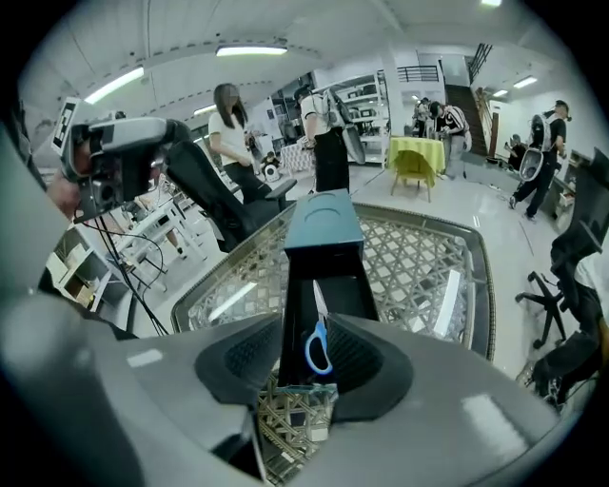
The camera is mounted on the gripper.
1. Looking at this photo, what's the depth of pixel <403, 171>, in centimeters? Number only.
158.5
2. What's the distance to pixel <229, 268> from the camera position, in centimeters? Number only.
38.9
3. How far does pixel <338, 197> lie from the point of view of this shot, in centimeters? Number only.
37.2
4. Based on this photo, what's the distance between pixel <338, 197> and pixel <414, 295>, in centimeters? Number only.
29.1
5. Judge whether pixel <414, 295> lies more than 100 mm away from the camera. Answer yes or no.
yes
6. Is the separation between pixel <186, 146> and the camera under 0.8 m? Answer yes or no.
yes
